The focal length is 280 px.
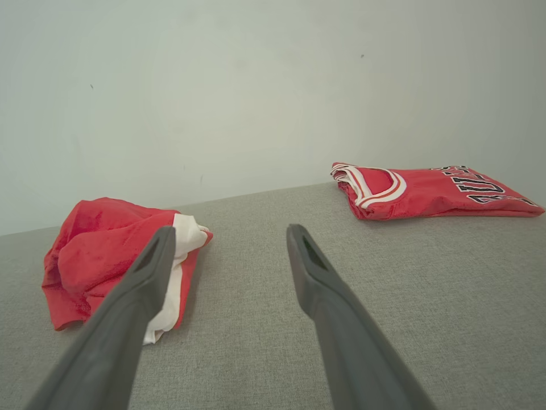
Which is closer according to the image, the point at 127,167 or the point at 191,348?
the point at 191,348

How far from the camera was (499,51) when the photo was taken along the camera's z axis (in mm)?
619

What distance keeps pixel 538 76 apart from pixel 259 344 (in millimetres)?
818

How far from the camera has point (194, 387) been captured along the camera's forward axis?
18.6 centimetres

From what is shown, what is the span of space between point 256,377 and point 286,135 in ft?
1.759

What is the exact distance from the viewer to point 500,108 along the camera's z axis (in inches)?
26.03

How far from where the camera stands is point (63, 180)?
25.10 inches

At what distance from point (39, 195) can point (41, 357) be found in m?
0.609

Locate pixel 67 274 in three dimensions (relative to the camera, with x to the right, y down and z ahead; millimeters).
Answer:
(-176, 58, 213)

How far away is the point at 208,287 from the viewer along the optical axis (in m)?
0.270

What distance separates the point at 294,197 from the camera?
457 millimetres

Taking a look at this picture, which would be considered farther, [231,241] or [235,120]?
[235,120]

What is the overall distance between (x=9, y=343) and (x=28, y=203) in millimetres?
593

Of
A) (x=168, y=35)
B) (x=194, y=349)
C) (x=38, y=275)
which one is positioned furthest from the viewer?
(x=168, y=35)

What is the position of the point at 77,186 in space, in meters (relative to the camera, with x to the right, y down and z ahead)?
(-0.489, -0.049, 0.645)

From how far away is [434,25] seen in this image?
593 millimetres

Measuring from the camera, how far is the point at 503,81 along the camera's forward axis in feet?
2.103

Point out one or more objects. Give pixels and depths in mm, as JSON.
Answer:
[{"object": "garment", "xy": [115, 256], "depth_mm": 222}]
